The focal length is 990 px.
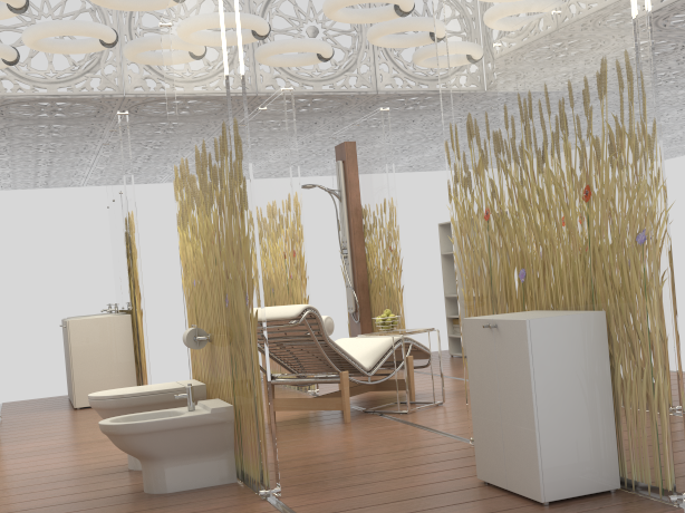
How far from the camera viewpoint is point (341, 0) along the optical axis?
748cm

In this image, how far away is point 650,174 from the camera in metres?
3.65

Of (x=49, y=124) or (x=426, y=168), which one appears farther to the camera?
(x=426, y=168)

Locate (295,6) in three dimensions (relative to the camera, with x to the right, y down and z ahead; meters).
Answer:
(-0.46, -2.46, 9.84)

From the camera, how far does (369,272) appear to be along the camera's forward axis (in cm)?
1046

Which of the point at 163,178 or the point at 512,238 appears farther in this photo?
the point at 163,178

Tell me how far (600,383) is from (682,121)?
11.0 meters

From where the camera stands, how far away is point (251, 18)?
26.0ft

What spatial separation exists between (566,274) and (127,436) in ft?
7.13

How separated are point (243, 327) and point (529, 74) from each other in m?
1.70

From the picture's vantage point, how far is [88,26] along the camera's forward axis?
7.84 metres

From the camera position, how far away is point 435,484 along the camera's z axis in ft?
14.3

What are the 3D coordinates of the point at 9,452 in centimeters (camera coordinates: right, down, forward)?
(-219, 129, 670)

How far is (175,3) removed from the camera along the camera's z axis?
18.2 ft

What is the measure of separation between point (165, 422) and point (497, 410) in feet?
5.30

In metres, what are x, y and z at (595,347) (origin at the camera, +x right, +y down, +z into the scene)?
(1.00, 0.36, 3.85)

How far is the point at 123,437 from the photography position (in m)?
4.73

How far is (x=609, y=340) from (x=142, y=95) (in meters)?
6.48

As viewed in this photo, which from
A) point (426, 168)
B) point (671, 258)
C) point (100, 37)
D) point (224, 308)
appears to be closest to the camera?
point (671, 258)

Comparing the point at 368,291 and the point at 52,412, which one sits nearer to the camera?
the point at 52,412

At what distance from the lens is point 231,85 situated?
467 cm

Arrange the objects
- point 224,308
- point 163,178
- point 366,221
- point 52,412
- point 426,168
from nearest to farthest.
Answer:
point 224,308
point 52,412
point 366,221
point 163,178
point 426,168

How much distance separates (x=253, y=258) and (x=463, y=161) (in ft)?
4.17
